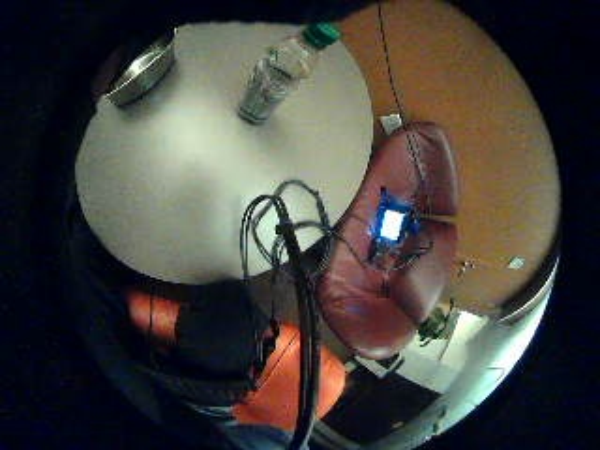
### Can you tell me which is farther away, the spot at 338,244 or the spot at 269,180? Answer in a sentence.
Between the spot at 338,244 and the spot at 269,180, the greater distance from the camera belongs to the spot at 338,244.

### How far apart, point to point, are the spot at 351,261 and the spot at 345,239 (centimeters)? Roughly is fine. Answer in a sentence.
The spot at 345,239 lies at a distance from the spot at 351,261 of about 7 cm.

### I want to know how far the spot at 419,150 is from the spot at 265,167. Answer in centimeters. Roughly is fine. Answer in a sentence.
Going straight from the spot at 419,150 to the spot at 265,167 covers 57 cm.

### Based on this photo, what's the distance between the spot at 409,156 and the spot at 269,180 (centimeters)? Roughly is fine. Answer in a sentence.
The distance of the spot at 409,156 from the spot at 269,180 is about 53 cm.

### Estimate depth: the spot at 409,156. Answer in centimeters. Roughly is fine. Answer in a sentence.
The depth of the spot at 409,156 is 44 cm.

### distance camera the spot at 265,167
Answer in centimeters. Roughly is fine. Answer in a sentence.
The distance between the lens and the spot at 265,167 is 23 cm.

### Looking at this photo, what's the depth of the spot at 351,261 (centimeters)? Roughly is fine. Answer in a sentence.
From the lens, the spot at 351,261 is about 36 cm away.

